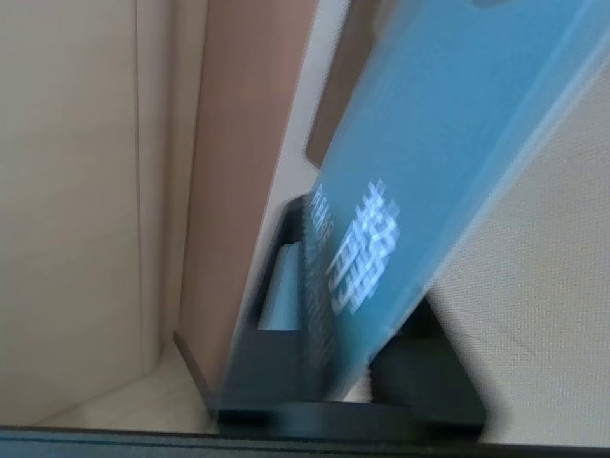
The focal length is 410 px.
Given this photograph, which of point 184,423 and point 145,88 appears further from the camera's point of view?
point 184,423

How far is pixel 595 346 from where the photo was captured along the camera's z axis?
0.191m

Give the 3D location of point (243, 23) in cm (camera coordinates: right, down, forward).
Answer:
(-6.5, -21.4, 42.7)

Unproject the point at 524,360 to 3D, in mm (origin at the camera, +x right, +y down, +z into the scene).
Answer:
(107, 64, 203)

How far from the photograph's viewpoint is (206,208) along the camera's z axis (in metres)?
0.638

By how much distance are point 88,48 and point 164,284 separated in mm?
430

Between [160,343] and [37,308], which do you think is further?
[160,343]

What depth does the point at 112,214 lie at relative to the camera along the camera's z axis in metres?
0.576

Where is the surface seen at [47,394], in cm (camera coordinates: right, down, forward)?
(-47.4, 30.4, 73.7)

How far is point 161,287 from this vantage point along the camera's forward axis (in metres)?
0.741

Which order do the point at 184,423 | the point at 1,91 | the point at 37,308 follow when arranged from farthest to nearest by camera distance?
the point at 184,423 > the point at 37,308 > the point at 1,91

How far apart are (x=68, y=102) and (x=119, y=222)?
195 mm

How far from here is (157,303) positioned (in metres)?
0.760

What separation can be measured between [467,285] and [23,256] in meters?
0.565

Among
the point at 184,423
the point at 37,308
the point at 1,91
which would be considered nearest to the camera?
the point at 1,91

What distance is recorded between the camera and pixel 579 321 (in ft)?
0.629

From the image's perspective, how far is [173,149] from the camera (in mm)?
571

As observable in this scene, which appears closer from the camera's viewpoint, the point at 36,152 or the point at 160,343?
the point at 36,152

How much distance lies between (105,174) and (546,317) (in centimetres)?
51.4

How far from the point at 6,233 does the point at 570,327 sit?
584mm

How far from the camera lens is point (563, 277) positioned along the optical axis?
190 mm

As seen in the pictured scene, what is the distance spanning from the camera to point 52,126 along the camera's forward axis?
45.2cm

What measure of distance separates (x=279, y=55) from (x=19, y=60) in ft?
0.841
